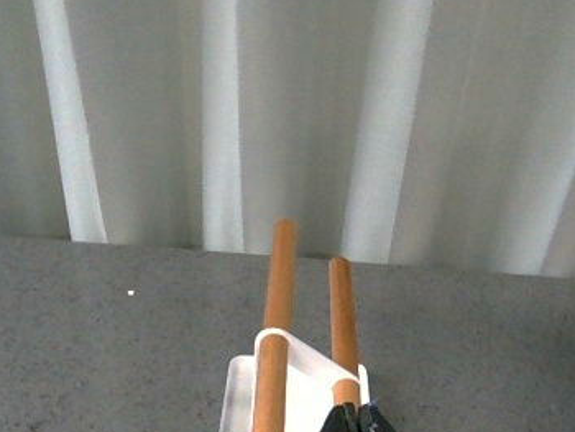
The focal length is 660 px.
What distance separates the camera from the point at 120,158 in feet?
2.055

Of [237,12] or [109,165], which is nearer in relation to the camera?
[237,12]

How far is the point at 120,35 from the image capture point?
576 mm

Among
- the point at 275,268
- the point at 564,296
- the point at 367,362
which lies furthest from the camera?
the point at 564,296

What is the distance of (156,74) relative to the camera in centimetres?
61.3

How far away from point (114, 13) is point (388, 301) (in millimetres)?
344

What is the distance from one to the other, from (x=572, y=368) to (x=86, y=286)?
429 millimetres

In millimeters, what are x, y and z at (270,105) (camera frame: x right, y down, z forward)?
(-15, -95, 590)

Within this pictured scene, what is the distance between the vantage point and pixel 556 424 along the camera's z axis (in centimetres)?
46.8

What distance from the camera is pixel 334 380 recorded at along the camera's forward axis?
0.336 meters

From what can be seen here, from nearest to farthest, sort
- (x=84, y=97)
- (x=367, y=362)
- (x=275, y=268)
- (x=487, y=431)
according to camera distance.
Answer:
1. (x=275, y=268)
2. (x=487, y=431)
3. (x=367, y=362)
4. (x=84, y=97)

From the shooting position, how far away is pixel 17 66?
2.020 ft

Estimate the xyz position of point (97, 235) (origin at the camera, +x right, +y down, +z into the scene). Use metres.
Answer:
(-0.191, 0.021, 0.661)

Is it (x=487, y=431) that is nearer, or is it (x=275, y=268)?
(x=275, y=268)

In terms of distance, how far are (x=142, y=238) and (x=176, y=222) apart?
1.65 inches

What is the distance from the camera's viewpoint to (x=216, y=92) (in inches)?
23.08

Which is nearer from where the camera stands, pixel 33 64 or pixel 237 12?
pixel 237 12

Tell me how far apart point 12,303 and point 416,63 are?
0.401 meters

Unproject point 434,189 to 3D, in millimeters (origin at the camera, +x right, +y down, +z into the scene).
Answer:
(141, -24, 635)

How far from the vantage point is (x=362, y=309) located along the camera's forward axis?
0.588 metres

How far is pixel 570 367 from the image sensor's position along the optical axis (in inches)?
20.91

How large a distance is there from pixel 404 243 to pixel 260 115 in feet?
0.636

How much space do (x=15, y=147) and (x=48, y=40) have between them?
5.78 inches
